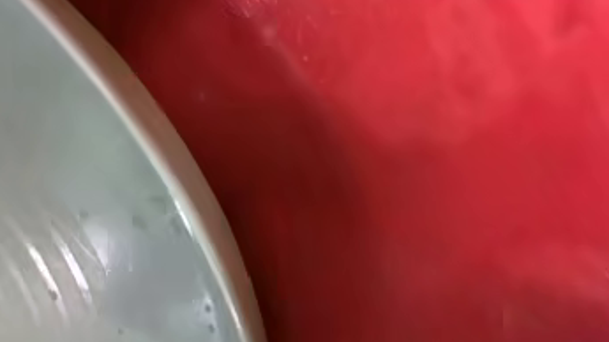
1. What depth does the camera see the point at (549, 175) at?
Looking through the camera, the point at (549, 175) is about 8.0 cm away.
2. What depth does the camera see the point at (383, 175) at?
Looking through the camera, the point at (383, 175) is about 8.6 cm away.
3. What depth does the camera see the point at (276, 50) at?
Looking through the camera, the point at (276, 50) is about 8.3 cm away.
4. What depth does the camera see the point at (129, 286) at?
Looking through the camera, the point at (129, 286) is about 10.2 cm away.
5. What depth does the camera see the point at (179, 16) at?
Looking through the camera, the point at (179, 16) is about 8.5 cm away.
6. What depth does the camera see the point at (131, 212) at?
Looking through the camera, the point at (131, 212) is about 9.5 cm away.
